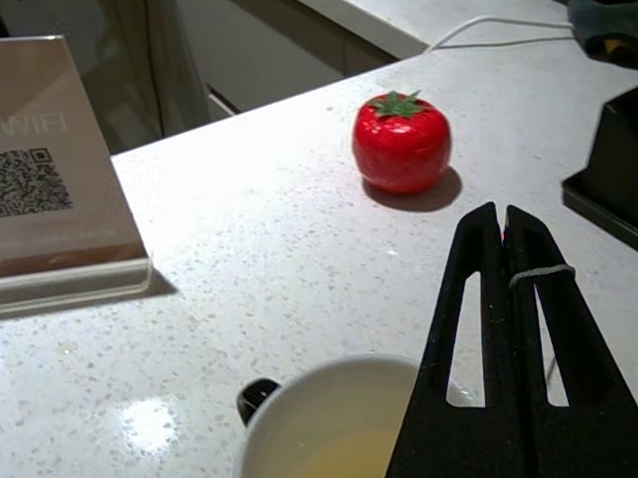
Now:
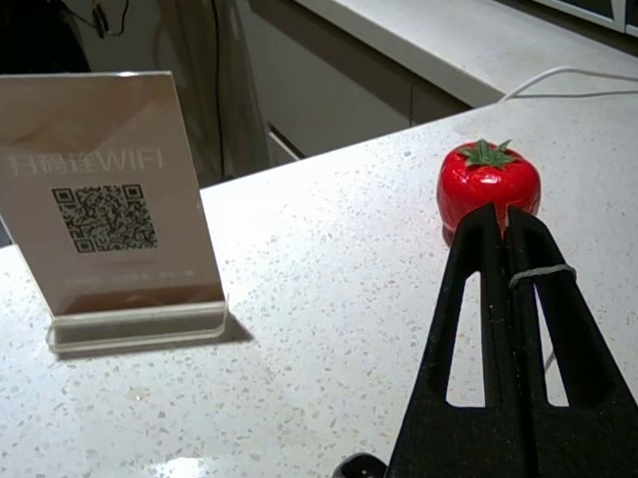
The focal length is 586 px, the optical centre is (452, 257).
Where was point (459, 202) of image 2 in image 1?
[372, 152]
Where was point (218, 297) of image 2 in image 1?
[141, 255]
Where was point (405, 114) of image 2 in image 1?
[337, 68]
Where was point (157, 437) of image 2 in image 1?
[86, 385]
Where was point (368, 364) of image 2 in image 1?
[288, 308]
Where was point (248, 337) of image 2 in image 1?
[173, 290]
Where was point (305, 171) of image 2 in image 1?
[229, 129]
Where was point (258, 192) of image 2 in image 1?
[181, 152]
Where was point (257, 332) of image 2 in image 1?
[182, 285]
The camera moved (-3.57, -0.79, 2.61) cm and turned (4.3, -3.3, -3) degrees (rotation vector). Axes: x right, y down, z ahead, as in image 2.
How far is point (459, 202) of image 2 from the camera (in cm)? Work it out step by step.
Match in image 1: (372, 152)
Lens distortion: small
With the camera's turn undone = (372, 152) rotated by (-4.3, 3.3, 3) degrees = (411, 194)
Shift in x = 411 - 459 = -48 px
Pixels from centre = 411 - 452 = -41 px
Depth = (focal length × move right - pixels from centre × move ahead) / shift = (586 × (-3.57) - (-41) × 2.61) / (-48) = (-2092.02 - (-107.01)) / (-48) = -1985.01 / (-48) = 41.4 cm
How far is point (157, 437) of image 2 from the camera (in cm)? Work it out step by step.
Match in image 1: (86, 385)
Lens distortion: small
With the camera's turn undone = (86, 385) rotated by (-4.3, 3.3, 3) degrees = (118, 408)
Shift in x = 118 - 157 = -39 px
Pixels from centre = 118 - 452 = -334 px
Depth = (focal length × move right - pixels from centre × move ahead) / shift = (586 × (-3.57) - (-334) × 2.61) / (-39) = (-2092.02 - (-871.74)) / (-39) = -1220.28 / (-39) = 31.3 cm
